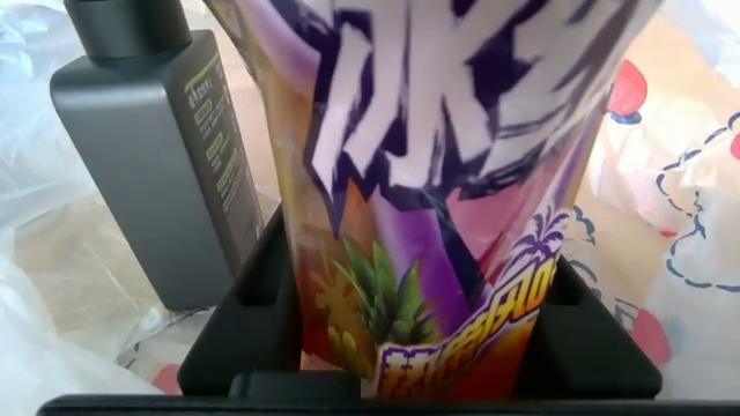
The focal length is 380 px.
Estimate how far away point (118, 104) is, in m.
0.111
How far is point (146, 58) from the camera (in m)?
0.120
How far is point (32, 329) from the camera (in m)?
0.135
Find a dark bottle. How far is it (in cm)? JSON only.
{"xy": [142, 98], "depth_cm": 11.2}
